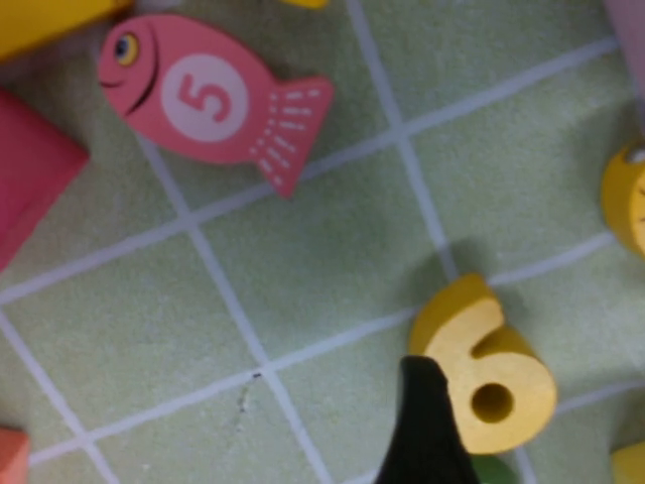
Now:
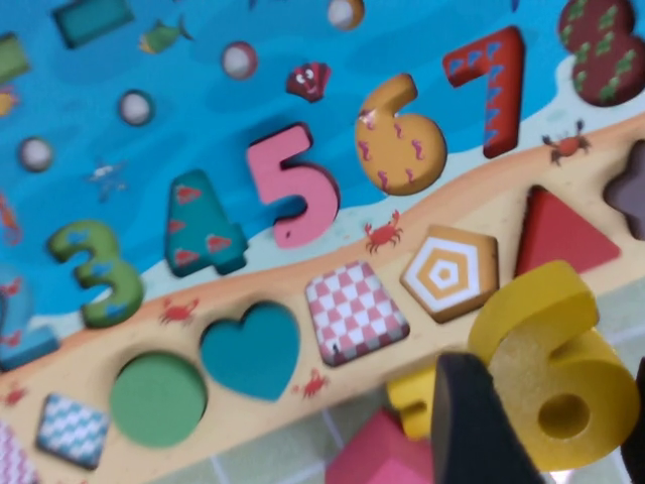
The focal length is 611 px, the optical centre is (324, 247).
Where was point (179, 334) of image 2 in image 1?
out of view
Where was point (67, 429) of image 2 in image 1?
out of view
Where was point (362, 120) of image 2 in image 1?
out of view
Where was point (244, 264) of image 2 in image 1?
out of view
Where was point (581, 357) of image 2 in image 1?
moved
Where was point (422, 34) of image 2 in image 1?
out of view
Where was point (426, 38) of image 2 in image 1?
out of view
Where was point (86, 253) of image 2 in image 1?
out of view
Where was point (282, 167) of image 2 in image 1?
out of view
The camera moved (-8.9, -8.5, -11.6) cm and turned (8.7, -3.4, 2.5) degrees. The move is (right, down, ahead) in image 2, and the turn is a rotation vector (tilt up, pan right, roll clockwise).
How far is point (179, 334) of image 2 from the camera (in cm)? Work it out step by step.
Same point in image 1: out of view, so can't triangulate
Depth ≈ 22.3 cm
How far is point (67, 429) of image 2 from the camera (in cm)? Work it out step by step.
Same point in image 1: out of view, so can't triangulate
Depth ≈ 23.2 cm
